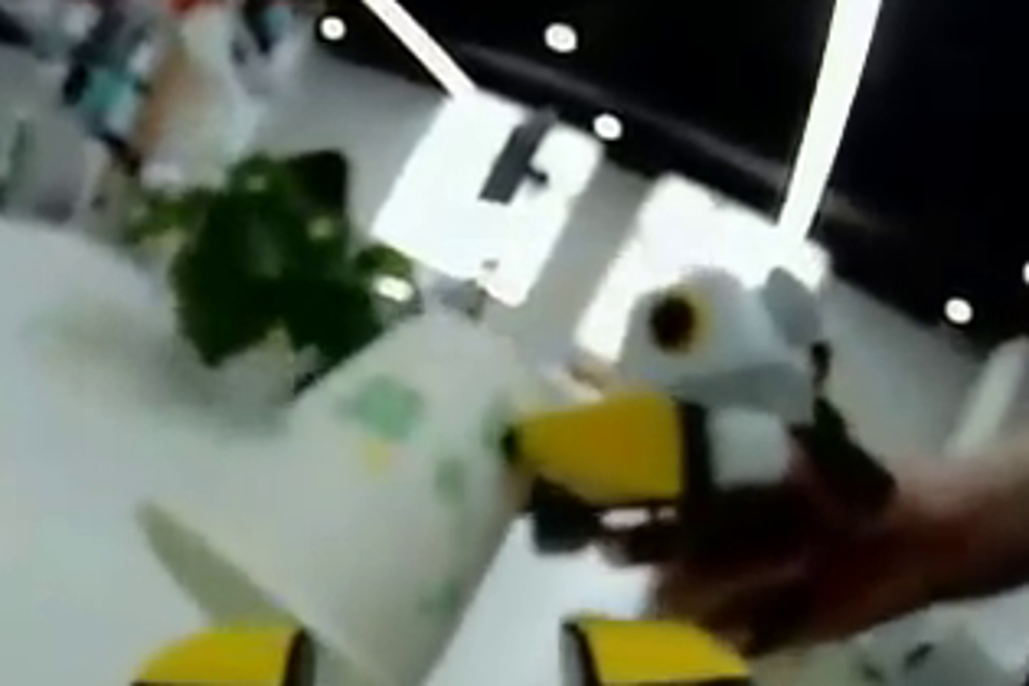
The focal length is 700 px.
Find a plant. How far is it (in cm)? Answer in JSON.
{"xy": [272, 259], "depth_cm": 76.1}
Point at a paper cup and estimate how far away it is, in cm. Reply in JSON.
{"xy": [354, 521], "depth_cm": 13.4}
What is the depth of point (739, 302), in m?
0.26
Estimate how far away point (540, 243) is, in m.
5.54
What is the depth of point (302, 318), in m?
0.81
